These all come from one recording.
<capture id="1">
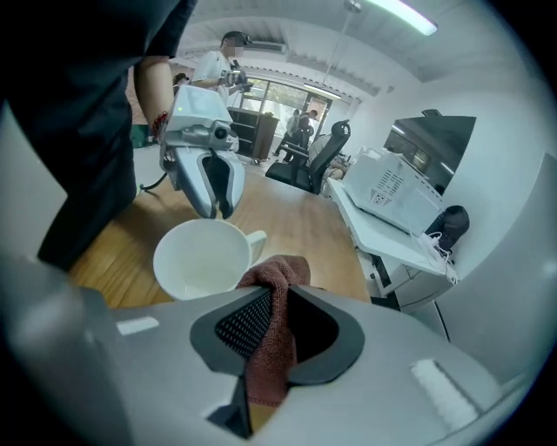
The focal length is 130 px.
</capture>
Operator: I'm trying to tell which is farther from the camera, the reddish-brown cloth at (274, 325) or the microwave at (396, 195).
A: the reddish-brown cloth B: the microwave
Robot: B
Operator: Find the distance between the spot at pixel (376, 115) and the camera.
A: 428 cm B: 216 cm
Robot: B
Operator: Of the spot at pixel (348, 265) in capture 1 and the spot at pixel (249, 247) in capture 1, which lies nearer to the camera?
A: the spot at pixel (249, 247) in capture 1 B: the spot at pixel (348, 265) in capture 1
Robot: A
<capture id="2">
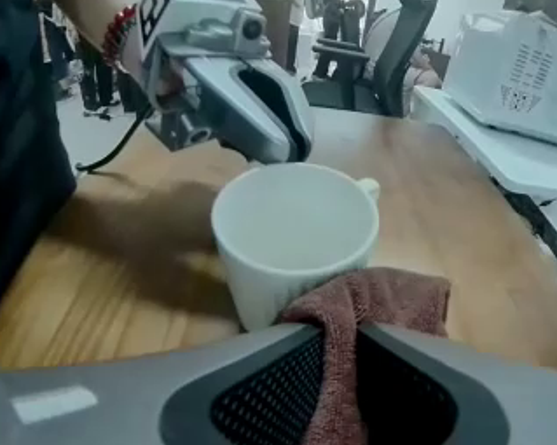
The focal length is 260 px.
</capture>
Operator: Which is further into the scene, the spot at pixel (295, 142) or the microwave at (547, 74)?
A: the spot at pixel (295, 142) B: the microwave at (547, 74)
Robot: B
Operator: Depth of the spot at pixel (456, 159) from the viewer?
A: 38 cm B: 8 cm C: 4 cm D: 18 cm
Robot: A
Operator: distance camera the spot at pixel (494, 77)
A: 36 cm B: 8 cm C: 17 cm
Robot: A
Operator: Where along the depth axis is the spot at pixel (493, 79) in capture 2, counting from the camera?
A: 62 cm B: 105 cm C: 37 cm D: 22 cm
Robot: C
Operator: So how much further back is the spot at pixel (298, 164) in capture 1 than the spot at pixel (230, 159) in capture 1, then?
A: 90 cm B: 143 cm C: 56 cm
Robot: A
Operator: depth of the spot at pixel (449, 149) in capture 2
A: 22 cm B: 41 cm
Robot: B
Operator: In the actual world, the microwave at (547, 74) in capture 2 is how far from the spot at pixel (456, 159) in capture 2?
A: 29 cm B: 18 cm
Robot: A
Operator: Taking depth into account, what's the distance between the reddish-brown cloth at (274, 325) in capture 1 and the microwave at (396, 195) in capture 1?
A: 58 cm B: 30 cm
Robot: A
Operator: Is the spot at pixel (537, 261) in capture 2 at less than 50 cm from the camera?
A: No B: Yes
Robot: B
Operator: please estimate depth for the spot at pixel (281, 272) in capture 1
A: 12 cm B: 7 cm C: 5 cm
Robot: A
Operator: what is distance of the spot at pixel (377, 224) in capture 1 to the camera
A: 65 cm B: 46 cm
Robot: B
